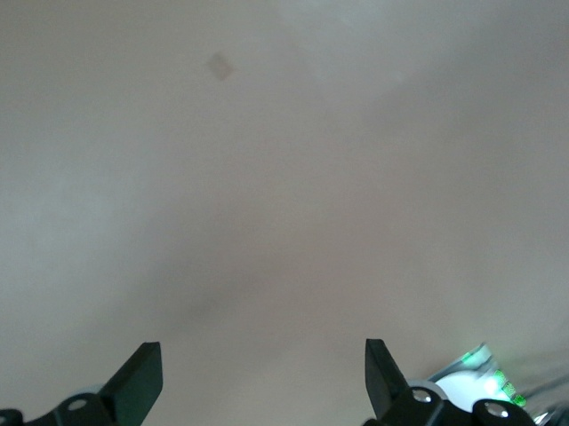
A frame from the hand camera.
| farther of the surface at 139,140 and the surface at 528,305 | the surface at 528,305 |
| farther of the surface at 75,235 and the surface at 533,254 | the surface at 533,254 |
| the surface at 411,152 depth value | 0.508 m |
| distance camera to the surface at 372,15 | 0.448 m |
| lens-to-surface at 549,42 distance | 0.482 m |
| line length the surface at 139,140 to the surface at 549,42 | 0.587 m |
